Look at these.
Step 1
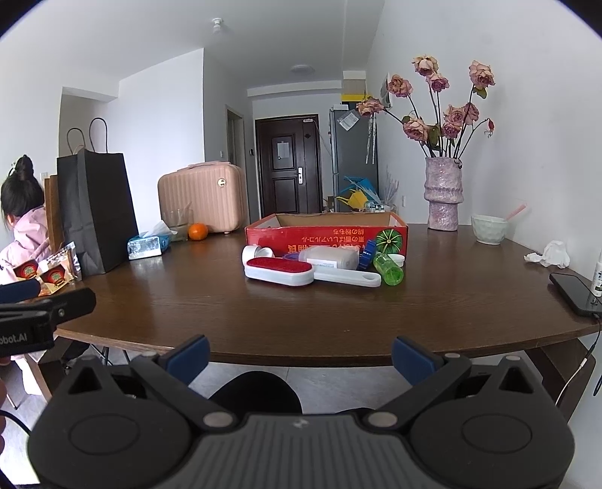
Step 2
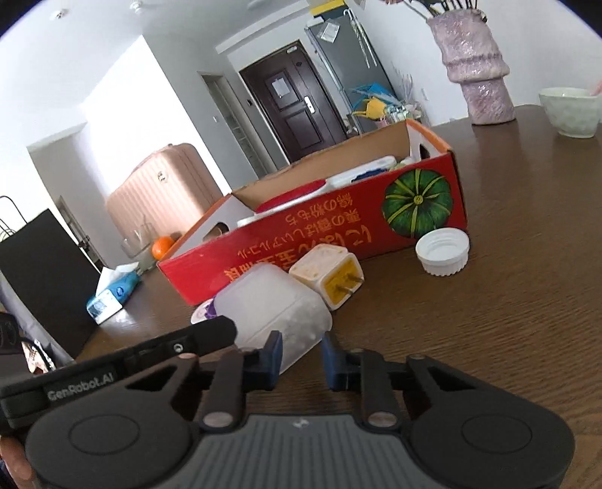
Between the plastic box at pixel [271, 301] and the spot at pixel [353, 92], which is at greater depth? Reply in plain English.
Looks like the spot at pixel [353, 92].

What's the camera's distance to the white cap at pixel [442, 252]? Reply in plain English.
About 17.9 centimetres.

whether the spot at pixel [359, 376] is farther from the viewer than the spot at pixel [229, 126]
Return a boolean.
False

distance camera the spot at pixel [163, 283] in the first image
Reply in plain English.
About 48.8 centimetres.

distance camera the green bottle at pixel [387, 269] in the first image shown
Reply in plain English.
42.3 centimetres or so.

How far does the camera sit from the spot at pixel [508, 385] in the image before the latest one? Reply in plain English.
About 6.7 centimetres.

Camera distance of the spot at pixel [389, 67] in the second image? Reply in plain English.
Estimated at 200.6 centimetres.

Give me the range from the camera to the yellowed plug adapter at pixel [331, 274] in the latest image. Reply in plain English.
The depth is 19.8 centimetres.

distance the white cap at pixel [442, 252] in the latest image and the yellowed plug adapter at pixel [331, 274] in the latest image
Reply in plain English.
It's about 8.1 centimetres.

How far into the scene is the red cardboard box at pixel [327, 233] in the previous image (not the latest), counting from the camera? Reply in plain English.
I'd estimate 54.6 centimetres.

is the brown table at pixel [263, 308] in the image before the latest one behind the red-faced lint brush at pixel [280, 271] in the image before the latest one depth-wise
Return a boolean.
False

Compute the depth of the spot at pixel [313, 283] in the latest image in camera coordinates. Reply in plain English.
19.7 centimetres, roughly.

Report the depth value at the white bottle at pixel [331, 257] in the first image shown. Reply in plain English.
Its depth is about 46.2 centimetres.

